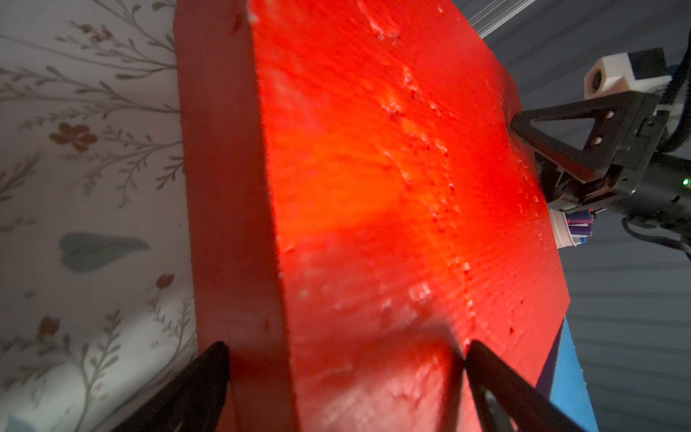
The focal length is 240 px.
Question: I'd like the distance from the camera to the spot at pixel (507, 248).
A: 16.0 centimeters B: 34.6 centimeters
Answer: A: 16.0 centimeters

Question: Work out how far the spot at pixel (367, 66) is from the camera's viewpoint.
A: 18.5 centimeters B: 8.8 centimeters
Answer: B: 8.8 centimeters

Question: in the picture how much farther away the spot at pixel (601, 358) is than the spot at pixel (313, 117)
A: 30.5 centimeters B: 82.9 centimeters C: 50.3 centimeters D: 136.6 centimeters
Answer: C: 50.3 centimeters

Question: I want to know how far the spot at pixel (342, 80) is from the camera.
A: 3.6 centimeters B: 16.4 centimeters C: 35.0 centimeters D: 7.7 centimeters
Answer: D: 7.7 centimeters

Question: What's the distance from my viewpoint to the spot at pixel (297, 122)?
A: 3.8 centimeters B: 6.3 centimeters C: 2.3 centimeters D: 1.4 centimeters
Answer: B: 6.3 centimeters

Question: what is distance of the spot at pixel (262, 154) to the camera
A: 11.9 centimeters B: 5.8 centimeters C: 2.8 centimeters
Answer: B: 5.8 centimeters

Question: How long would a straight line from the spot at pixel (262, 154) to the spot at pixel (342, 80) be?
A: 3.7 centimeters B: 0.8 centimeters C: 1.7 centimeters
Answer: A: 3.7 centimeters

